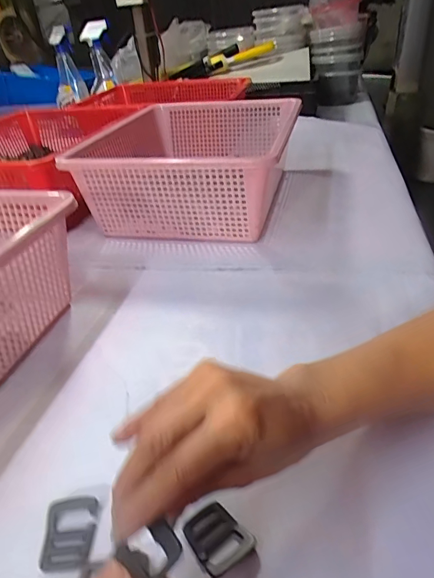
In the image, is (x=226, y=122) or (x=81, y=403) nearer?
(x=81, y=403)

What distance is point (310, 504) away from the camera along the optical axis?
26.9 cm

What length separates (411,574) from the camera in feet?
0.76

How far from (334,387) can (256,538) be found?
4.11 inches

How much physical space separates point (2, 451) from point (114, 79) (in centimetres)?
105.3

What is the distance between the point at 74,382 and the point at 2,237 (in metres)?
0.21

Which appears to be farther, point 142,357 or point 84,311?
point 84,311

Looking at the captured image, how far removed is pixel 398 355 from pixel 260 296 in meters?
0.20

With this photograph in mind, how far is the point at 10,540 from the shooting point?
27.2 cm

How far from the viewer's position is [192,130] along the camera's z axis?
0.85 meters

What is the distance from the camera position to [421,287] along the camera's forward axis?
0.46 metres

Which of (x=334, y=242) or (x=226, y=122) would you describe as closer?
(x=334, y=242)

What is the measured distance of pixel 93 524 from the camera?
0.27 metres

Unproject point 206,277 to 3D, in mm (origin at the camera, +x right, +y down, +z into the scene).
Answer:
(-14, -14, 517)

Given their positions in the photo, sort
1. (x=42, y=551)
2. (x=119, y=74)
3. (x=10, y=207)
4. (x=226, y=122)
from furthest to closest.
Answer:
(x=119, y=74) > (x=226, y=122) > (x=10, y=207) > (x=42, y=551)

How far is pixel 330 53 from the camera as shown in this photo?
120.9 centimetres

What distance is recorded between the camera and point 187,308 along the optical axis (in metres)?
0.47

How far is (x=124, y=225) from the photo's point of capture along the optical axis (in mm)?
616

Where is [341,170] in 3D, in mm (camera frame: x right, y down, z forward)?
(243, -232, 814)

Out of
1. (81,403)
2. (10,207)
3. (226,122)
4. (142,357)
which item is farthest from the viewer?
(226,122)

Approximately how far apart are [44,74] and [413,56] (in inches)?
76.54

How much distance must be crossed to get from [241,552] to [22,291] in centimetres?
29.6

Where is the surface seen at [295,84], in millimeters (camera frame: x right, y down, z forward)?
(202, -527, 1074)
